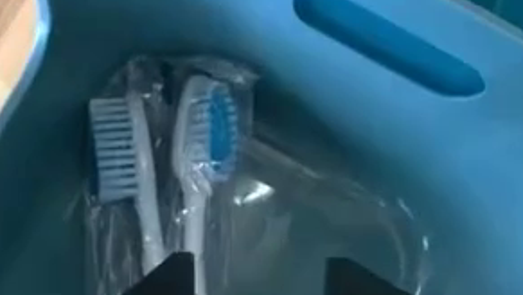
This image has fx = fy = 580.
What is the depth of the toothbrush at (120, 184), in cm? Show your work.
True size ≈ 1.7 cm
Endpoints: (95, 188), (154, 180)
Size in the image = √((154 − 95)² + (188 − 180)²) = 60 px
Depth = focal length × true size ÷ size in the image = 580 × 1.7 ÷ 60 = 16.4 cm
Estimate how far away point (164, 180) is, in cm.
16.5
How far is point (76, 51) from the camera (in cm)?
13.7
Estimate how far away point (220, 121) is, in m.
0.16
